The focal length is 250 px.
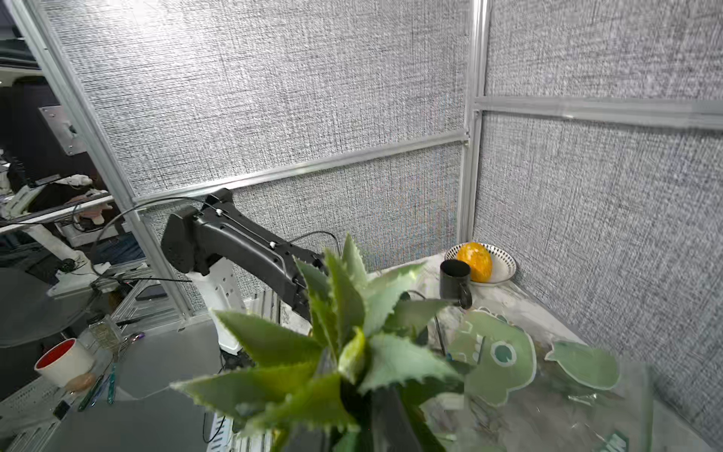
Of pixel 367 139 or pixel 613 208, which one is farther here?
pixel 367 139

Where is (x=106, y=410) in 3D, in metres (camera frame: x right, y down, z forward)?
(-0.592, 0.429, 0.608)

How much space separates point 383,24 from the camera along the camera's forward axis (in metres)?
0.690

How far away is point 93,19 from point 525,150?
3.530 ft

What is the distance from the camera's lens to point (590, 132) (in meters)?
0.526

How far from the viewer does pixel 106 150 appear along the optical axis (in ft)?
2.081

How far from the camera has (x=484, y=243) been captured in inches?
35.40

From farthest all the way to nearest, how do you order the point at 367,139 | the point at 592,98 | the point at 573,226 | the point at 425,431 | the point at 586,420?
the point at 367,139, the point at 573,226, the point at 592,98, the point at 586,420, the point at 425,431

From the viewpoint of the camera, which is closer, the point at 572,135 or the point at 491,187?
the point at 572,135

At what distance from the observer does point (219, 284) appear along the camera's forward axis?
45.4 centimetres

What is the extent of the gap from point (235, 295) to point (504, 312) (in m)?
0.682

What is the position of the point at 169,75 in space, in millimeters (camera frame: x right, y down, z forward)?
(-450, -330, 619)

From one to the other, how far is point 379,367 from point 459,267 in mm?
730

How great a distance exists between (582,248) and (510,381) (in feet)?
1.156

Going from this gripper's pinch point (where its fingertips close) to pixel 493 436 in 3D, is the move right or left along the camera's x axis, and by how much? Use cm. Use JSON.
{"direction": "right", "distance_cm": 26.2}

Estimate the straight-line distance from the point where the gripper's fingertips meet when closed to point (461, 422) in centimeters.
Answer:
55.5

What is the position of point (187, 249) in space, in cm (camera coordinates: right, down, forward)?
(-25.8, 4.5, 39.5)

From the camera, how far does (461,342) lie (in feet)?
1.759

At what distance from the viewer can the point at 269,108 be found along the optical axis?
700 mm

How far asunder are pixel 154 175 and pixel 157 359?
483 millimetres

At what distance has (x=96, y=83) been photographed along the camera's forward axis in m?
0.594

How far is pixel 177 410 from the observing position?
0.585m

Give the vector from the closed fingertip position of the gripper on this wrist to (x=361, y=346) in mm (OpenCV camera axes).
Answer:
(2, -14, -16)

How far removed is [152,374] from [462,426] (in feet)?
2.530

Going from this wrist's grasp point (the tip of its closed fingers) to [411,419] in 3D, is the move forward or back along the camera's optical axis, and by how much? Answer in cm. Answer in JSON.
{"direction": "back", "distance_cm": 2.7}

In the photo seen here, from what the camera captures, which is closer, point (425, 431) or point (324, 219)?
point (425, 431)

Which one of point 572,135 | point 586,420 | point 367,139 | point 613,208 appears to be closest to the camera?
point 586,420
